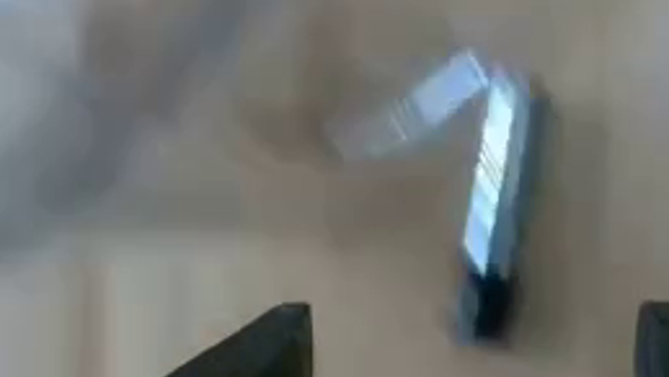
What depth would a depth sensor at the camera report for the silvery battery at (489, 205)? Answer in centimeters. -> around 14.2 centimeters
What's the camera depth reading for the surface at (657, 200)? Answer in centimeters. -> around 13.4 centimeters
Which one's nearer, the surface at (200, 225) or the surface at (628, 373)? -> the surface at (628, 373)
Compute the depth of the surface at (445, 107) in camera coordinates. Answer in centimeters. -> around 14.6 centimeters
